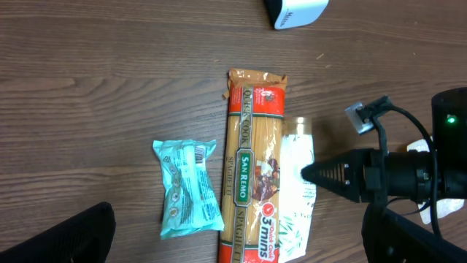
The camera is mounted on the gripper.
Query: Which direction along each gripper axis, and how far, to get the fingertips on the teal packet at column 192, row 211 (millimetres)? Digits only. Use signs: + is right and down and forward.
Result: -54, 155, 160
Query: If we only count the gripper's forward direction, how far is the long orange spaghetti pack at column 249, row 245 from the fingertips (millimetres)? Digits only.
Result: 142
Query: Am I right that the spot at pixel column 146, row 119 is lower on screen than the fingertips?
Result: No
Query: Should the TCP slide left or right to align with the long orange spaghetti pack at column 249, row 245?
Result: right
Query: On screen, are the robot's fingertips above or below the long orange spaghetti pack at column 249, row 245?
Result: Above
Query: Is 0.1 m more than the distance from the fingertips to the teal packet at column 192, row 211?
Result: No
